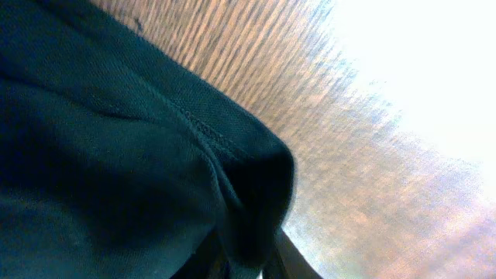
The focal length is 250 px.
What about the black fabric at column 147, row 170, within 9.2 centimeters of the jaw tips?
Yes
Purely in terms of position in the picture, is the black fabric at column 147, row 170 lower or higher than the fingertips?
Higher
